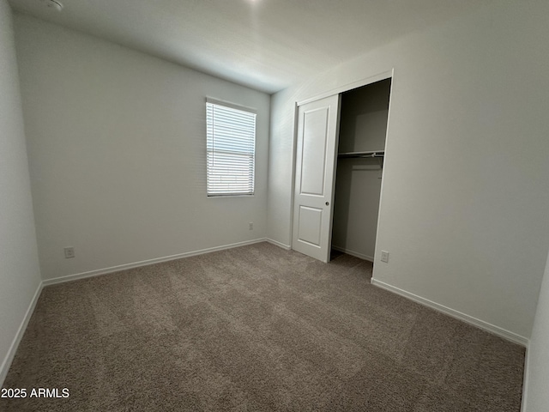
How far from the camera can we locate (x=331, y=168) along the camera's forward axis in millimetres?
3021

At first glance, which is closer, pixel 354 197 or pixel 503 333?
pixel 503 333

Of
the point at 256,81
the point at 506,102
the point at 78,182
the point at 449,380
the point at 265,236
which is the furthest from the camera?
the point at 265,236

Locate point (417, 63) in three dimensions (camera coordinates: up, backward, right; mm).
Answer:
(1369, -2125, 1369)

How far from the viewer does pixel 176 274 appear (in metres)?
2.69

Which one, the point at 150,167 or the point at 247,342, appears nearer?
the point at 247,342

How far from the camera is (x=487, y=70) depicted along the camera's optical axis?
176 cm

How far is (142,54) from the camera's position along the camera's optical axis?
8.56ft

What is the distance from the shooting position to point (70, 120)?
7.47 feet

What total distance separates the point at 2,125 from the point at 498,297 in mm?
3939

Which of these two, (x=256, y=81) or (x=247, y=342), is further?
(x=256, y=81)

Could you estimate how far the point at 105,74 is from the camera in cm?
242

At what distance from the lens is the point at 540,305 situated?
146 centimetres

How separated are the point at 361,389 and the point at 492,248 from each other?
1.55m

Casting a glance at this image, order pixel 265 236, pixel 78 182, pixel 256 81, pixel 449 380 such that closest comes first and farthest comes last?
pixel 449 380
pixel 78 182
pixel 256 81
pixel 265 236

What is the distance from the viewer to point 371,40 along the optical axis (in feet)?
7.36

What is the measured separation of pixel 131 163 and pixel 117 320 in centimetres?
173

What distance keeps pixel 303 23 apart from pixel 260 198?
2526mm

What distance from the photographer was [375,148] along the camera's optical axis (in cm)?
319

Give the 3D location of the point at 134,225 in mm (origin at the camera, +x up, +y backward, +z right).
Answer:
(-241, -2770, -1752)

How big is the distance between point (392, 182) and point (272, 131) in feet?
7.29

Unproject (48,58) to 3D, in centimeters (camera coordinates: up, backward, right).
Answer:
(141, -213, -217)

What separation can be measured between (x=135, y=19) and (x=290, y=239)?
319 centimetres
